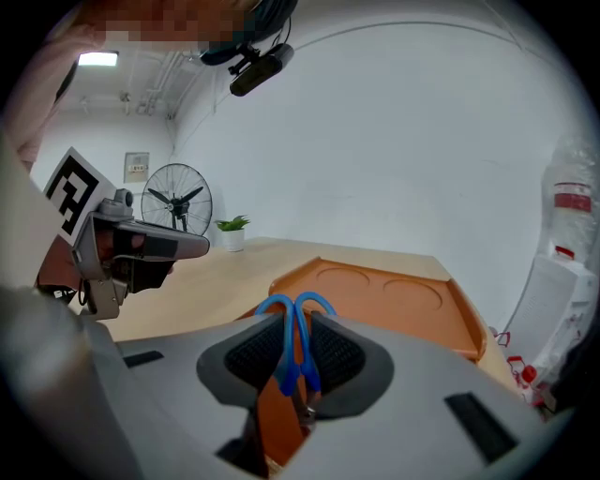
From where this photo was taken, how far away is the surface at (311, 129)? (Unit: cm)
61.5 cm.
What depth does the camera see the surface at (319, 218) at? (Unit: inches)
27.7 in.
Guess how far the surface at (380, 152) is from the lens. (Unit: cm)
48.7 cm.
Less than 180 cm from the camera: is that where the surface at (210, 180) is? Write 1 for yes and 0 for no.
1
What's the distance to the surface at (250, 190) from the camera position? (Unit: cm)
92.5 cm.
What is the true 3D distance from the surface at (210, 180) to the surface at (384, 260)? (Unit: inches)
61.3 in.
